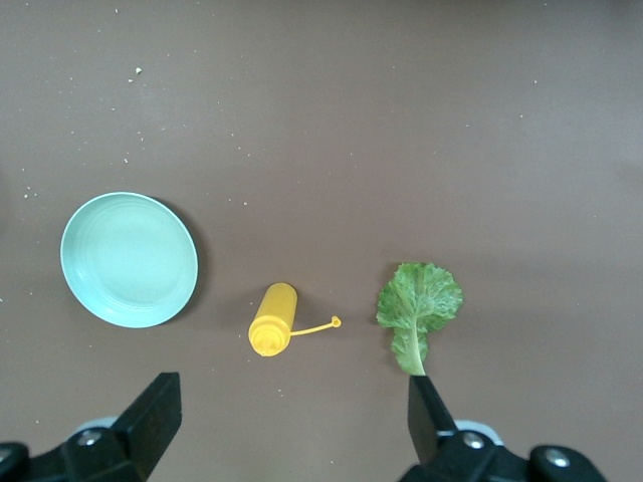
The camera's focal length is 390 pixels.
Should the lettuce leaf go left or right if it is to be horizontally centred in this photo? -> Left.
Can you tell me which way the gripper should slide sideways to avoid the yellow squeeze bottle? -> Right.
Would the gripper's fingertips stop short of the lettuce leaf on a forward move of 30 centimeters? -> Yep.
